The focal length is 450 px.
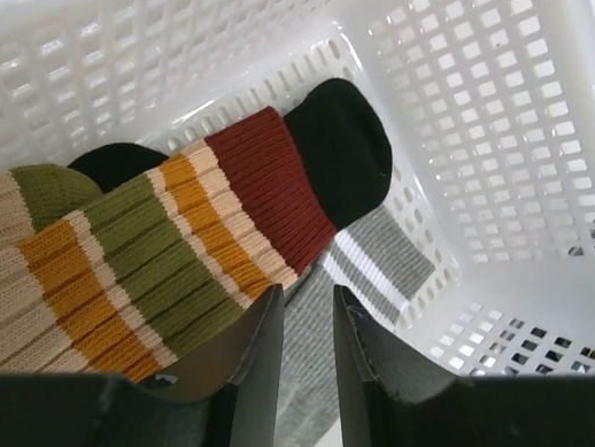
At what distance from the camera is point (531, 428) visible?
3.1 cm

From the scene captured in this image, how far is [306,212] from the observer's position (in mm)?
223

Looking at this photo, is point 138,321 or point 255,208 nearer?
point 138,321

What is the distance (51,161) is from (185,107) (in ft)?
0.204

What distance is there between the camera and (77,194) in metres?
0.166

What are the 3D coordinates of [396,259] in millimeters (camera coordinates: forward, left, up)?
(265, -56, -21)

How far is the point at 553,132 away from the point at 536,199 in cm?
4.1

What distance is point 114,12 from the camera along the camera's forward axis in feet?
0.388

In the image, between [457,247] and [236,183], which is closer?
[236,183]

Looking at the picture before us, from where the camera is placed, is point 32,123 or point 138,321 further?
point 138,321

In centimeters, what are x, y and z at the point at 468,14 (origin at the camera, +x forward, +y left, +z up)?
(21.5, -7.9, 9.7)

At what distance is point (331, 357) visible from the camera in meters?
0.234

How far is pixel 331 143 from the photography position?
234 mm

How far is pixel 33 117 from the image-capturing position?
0.140 m

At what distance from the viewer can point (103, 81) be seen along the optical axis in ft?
0.485

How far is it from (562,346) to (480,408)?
262 mm

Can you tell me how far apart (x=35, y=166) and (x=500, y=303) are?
0.261 metres
